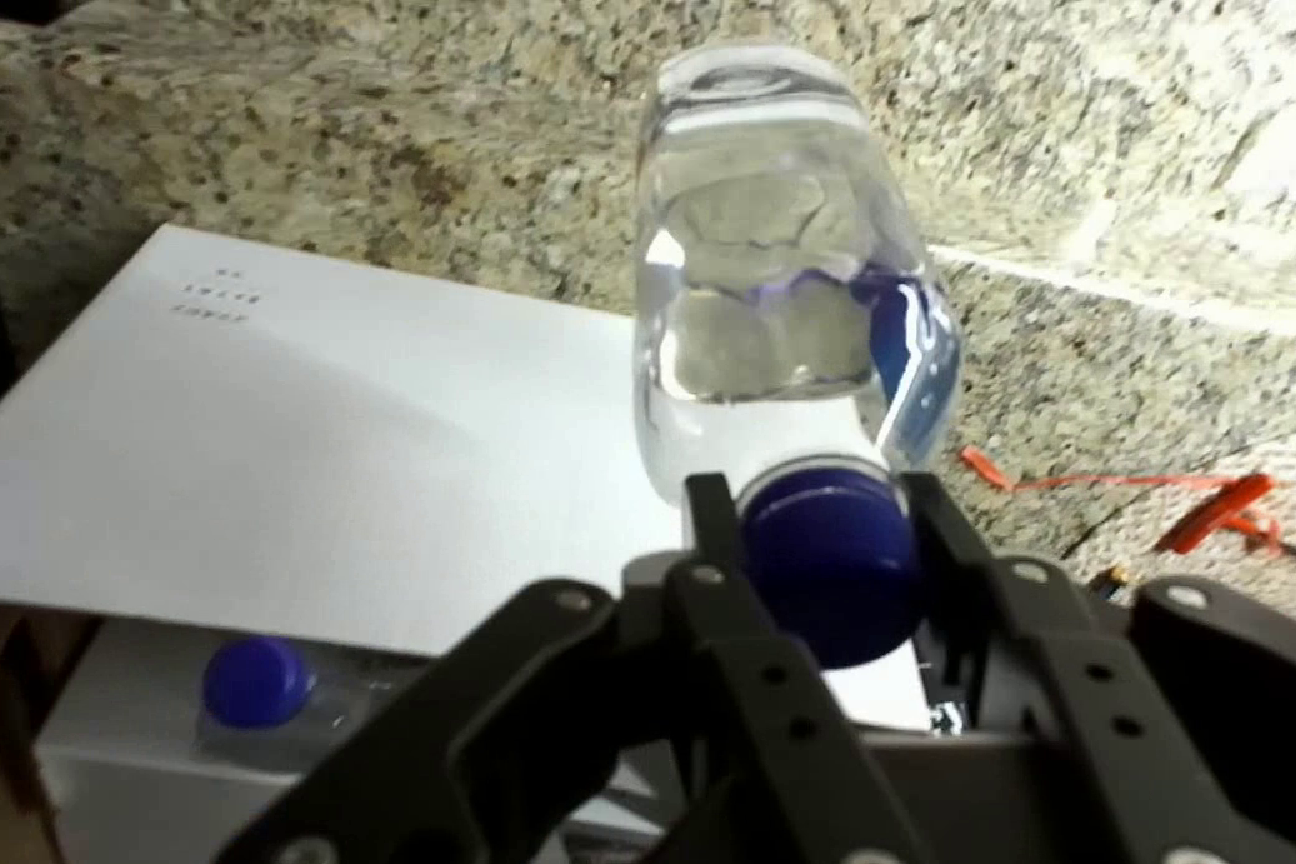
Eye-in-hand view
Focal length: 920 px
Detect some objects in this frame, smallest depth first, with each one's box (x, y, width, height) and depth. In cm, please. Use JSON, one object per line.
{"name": "red cord", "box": [959, 445, 322, 110], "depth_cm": 61.2}
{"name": "red plastic clip", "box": [1155, 473, 121, 81], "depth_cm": 61.3}

